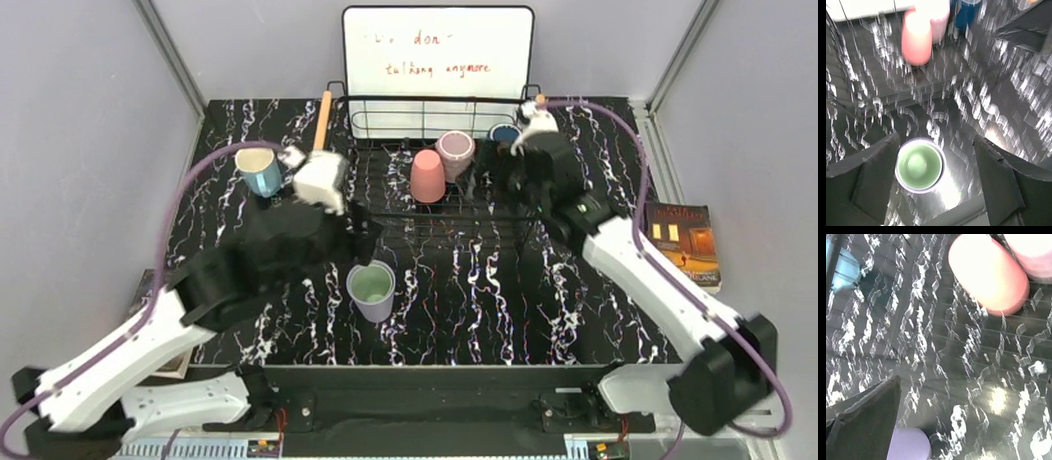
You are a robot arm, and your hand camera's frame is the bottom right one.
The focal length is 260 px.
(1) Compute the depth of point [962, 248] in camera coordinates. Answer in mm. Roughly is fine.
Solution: about 286 mm
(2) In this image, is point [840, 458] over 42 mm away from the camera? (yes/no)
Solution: yes
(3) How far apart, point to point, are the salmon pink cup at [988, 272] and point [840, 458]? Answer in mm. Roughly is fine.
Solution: about 248 mm
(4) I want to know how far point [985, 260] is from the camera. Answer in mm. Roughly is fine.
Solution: about 276 mm
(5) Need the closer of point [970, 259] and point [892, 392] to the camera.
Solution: point [892, 392]
